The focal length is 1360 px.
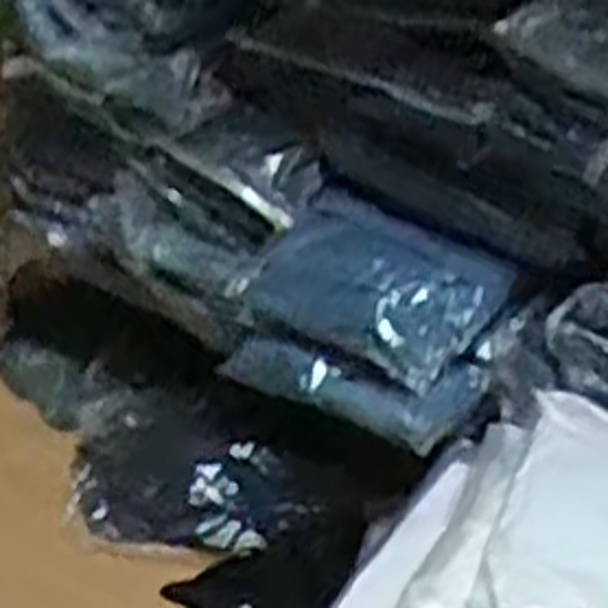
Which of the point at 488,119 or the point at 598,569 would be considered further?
the point at 488,119

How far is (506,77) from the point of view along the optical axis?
43.23 inches

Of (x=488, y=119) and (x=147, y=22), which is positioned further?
(x=147, y=22)

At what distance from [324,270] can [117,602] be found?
1.140 ft

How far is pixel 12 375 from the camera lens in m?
1.415

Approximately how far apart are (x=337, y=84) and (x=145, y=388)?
0.354 m

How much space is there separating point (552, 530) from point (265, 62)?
1.656ft

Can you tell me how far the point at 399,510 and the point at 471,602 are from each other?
234 mm

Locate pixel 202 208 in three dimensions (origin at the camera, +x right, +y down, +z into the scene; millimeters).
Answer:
(-95, -88, 1276)

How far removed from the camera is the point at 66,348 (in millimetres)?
1391

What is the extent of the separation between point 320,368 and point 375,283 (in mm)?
86

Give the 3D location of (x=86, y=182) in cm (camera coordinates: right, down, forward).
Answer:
(-21.1, -11.8, 132.1)

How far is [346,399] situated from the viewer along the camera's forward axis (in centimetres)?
116.1

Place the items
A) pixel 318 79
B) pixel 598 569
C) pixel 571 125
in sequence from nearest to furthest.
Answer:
pixel 598 569 < pixel 571 125 < pixel 318 79

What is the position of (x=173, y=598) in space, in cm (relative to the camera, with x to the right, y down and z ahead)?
(-11.6, 26.3, 120.1)

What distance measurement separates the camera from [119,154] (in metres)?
1.294

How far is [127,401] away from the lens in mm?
1339

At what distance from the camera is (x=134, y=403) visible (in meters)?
1.334

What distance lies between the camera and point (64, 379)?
4.545ft

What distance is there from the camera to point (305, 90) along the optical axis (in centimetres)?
123.8

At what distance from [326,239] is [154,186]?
0.192 metres

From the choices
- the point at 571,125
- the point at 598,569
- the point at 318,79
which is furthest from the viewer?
the point at 318,79

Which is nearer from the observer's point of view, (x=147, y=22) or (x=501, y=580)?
(x=501, y=580)
